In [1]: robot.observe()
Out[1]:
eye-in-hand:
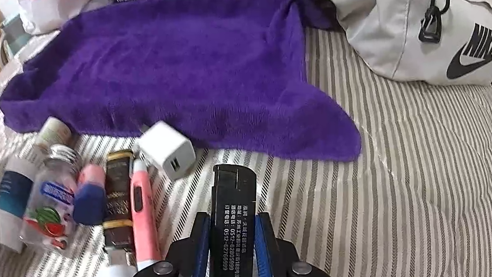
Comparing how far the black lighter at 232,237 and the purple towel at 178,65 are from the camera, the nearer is the black lighter.
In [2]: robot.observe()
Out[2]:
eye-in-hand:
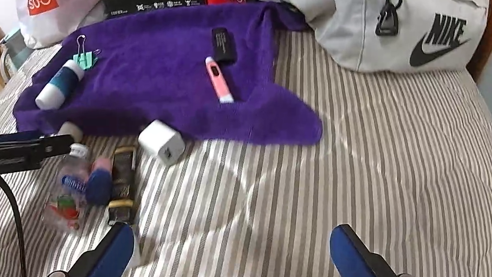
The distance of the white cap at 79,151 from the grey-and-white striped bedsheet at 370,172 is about 26.3cm.
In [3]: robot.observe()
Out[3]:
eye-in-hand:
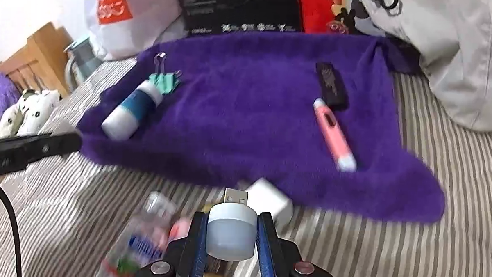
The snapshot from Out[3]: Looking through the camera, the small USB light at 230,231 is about 10.6cm away.
